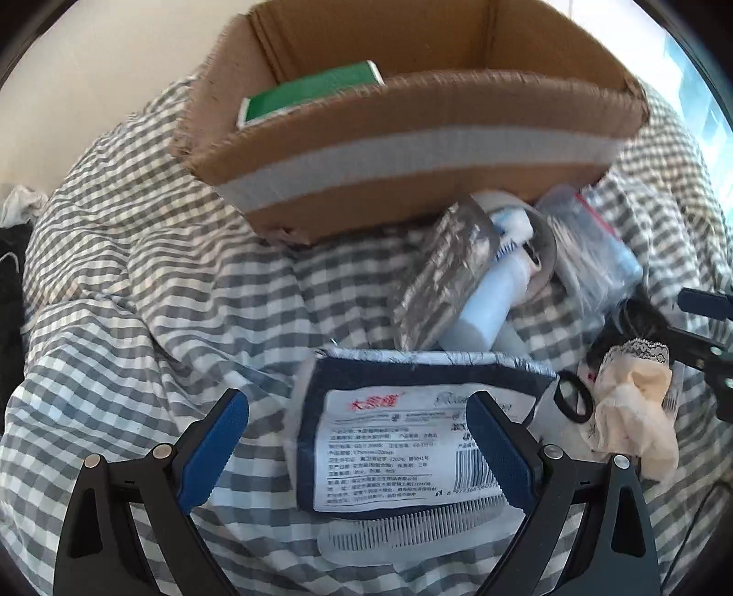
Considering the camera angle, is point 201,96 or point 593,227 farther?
point 593,227

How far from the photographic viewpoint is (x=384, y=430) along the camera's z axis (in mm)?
105

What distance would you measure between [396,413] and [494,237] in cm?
8.1

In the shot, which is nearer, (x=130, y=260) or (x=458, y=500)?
(x=458, y=500)

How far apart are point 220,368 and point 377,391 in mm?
77

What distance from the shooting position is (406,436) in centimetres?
10.6

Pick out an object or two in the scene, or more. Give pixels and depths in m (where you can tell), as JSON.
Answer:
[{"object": "packet", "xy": [394, 440], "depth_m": 0.106}, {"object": "checked cloth", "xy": [138, 284], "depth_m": 0.187}, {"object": "tube", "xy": [495, 294], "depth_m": 0.130}, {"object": "cardboard box", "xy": [412, 151], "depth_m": 0.108}, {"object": "crumpled cloth", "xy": [632, 413]}, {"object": "comb", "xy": [412, 527], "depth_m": 0.104}]

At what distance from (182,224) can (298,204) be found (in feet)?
0.580

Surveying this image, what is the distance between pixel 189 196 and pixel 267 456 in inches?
9.95

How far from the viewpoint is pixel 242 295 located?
17.3 centimetres

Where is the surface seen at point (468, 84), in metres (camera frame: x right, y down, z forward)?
(0.040, -0.082, 0.070)

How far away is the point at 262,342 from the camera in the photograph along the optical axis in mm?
159

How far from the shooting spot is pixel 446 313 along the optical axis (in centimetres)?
11.7

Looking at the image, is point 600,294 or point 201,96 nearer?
point 201,96

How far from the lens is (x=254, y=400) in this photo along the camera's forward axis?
0.120 meters

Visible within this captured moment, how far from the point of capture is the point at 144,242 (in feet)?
0.699

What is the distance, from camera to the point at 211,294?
0.176 meters

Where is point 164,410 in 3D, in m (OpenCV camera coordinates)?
(-0.118, 0.059, 0.135)
